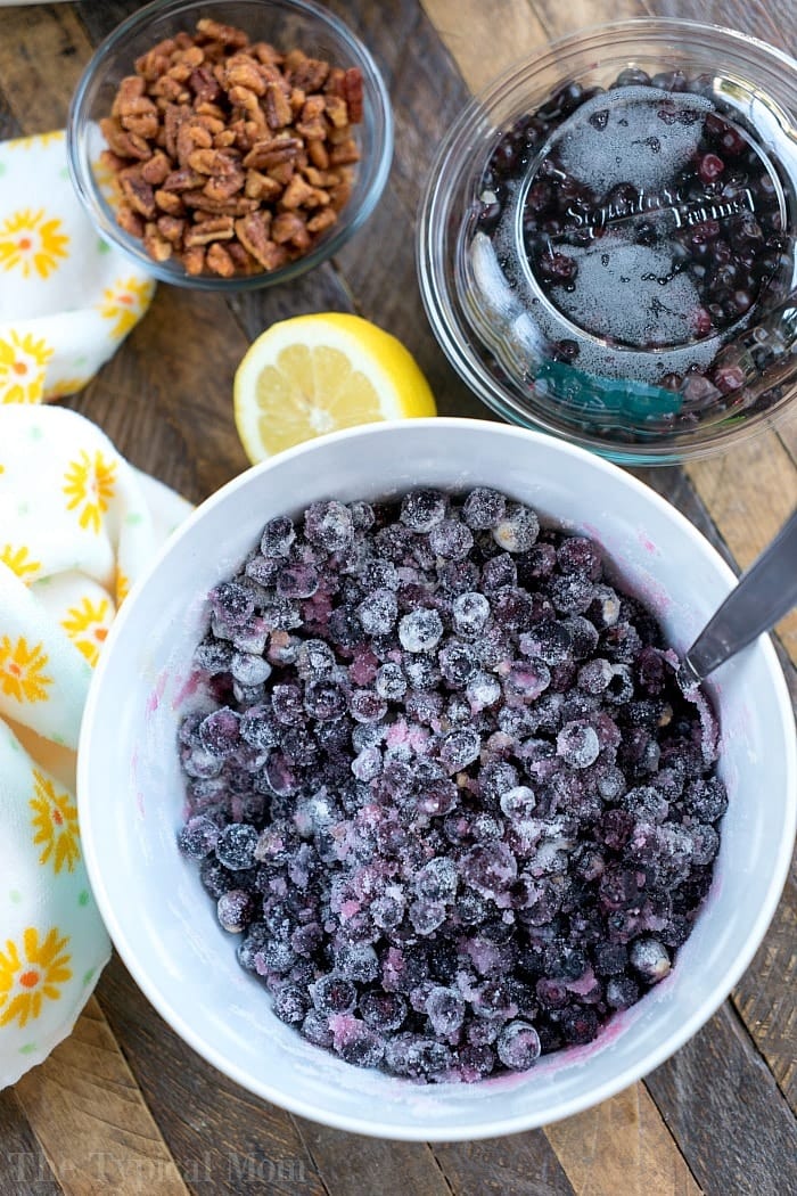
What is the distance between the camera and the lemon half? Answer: about 56.0 cm
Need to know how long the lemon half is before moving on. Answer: about 6.5 cm
